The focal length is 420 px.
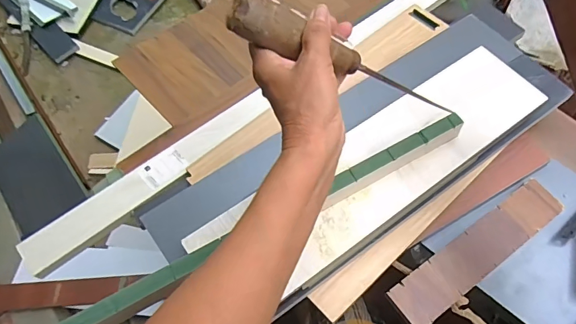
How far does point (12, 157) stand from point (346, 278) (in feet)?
3.62

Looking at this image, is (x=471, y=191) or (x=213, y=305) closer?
(x=213, y=305)

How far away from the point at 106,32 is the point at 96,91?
23.5 centimetres

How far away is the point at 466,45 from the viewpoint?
626mm

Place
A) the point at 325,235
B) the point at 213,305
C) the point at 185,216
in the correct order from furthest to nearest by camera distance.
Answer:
the point at 185,216 → the point at 325,235 → the point at 213,305

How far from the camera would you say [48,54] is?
1.45 m

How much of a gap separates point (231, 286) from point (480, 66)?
0.46 metres

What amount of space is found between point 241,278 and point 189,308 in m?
0.04

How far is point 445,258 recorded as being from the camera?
1.632 ft

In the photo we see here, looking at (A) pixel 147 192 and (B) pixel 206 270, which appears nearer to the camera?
(B) pixel 206 270

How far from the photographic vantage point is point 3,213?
1156 mm

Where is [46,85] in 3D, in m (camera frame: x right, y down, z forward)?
(-0.749, -0.233, 1.408)

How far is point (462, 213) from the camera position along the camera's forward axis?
52.0cm

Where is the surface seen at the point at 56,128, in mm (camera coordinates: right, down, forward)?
(-678, -94, 1316)

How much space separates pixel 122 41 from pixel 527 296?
142.7 cm

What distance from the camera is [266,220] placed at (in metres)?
0.28

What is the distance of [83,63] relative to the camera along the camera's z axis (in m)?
1.45

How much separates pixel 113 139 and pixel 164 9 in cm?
55.2

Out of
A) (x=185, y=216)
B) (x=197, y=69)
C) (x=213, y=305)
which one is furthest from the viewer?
(x=197, y=69)

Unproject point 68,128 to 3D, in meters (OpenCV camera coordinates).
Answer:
(-0.646, -0.093, 1.319)

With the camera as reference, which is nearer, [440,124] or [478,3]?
[440,124]

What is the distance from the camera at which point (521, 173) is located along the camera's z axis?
0.55 meters

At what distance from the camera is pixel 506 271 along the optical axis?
0.49 m
